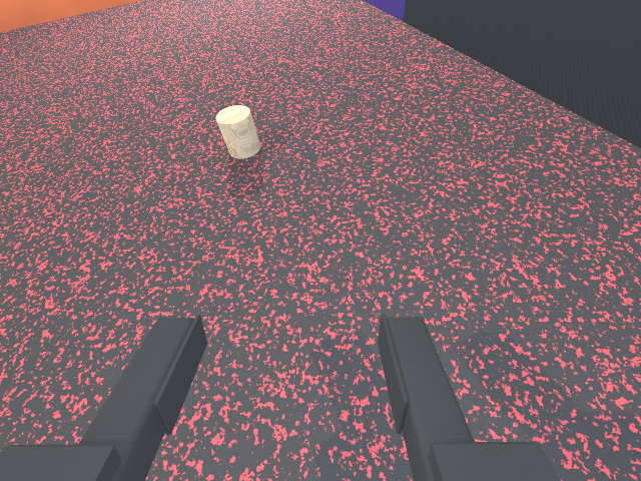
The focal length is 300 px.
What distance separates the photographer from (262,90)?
0.350 m

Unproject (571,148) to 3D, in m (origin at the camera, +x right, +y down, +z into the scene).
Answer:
(0.195, -0.071, 0.237)

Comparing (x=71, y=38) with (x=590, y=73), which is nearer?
(x=71, y=38)

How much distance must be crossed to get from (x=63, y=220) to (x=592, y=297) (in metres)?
0.367

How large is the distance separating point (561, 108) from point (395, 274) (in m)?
0.233

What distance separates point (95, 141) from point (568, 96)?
2.386 metres

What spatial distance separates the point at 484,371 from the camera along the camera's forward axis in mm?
147

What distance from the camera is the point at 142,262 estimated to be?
0.695 feet

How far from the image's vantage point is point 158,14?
0.589 metres

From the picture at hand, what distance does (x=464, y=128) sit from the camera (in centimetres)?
26.7

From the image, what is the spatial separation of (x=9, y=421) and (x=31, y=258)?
0.390 ft

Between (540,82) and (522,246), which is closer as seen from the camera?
(522,246)

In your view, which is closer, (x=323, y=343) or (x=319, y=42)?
(x=323, y=343)

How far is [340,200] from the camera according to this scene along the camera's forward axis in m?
0.228

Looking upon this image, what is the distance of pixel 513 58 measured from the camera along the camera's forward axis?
85.18 inches

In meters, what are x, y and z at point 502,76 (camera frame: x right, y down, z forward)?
(0.187, -0.169, 0.314)

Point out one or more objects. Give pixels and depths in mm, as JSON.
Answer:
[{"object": "cylinder", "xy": [238, 131], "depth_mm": 253}]

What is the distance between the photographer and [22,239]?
0.238 meters
